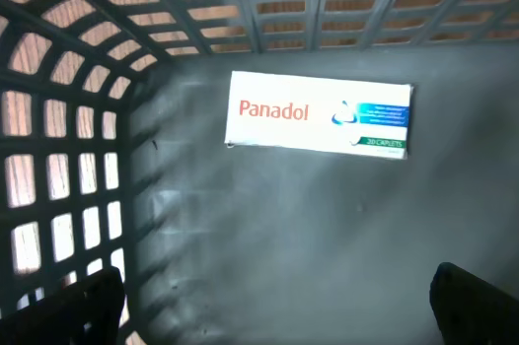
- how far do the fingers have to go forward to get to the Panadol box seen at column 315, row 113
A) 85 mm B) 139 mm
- B
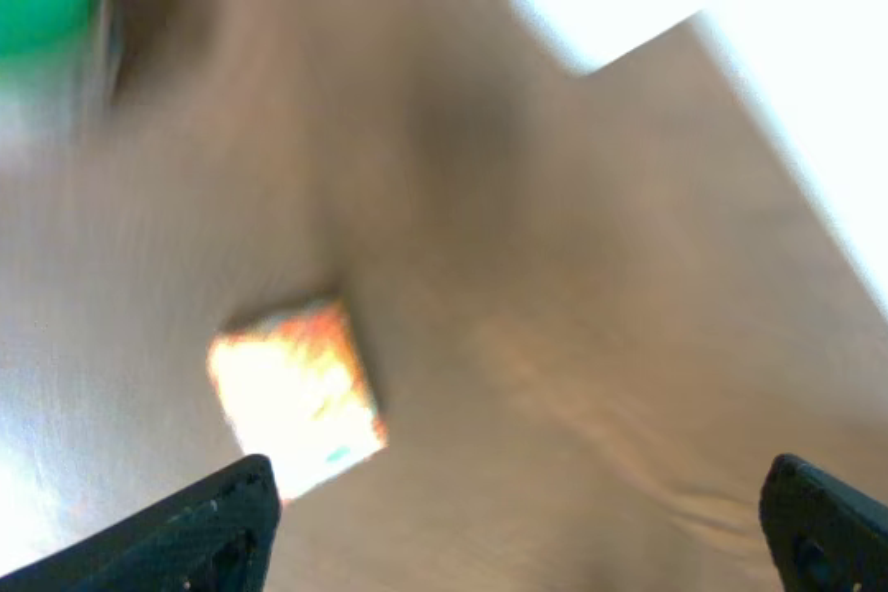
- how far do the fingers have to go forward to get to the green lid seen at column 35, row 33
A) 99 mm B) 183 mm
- A
